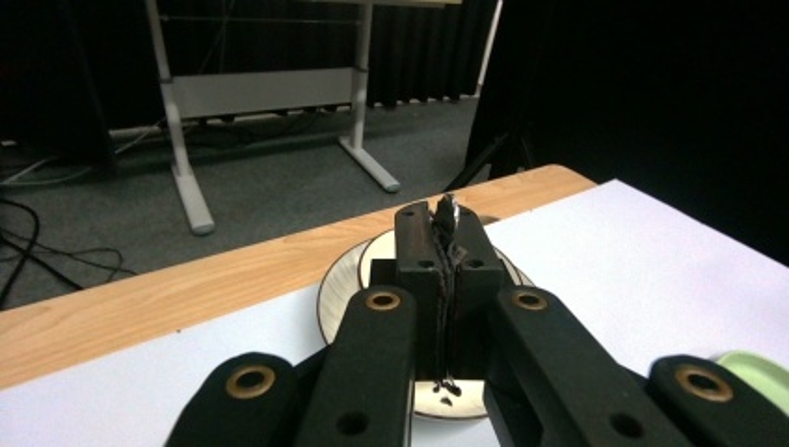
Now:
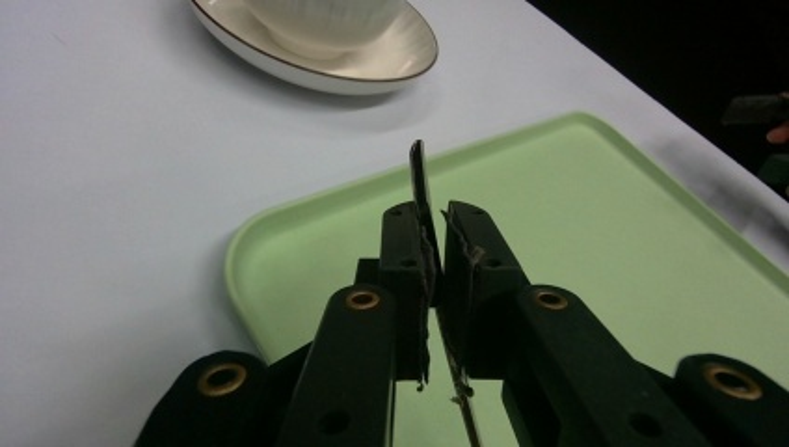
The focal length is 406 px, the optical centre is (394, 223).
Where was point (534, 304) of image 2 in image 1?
on the gripper
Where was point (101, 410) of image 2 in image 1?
out of view
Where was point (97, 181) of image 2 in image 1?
out of view
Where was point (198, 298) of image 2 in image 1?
out of view
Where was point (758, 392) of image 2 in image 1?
on the gripper
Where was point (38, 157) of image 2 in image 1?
out of view
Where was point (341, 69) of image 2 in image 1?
hidden
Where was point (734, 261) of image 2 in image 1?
out of view
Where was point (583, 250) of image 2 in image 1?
out of view
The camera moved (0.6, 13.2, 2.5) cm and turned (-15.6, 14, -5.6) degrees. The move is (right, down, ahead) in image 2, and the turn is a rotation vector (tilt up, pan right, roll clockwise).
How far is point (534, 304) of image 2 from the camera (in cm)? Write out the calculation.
Same point in image 1: it moves with the camera, so can't triangulate
Estimated depth ≈ 7.0 cm
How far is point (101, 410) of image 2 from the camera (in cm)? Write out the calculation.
Same point in image 1: out of view, so can't triangulate
Estimated depth ≈ 12.9 cm
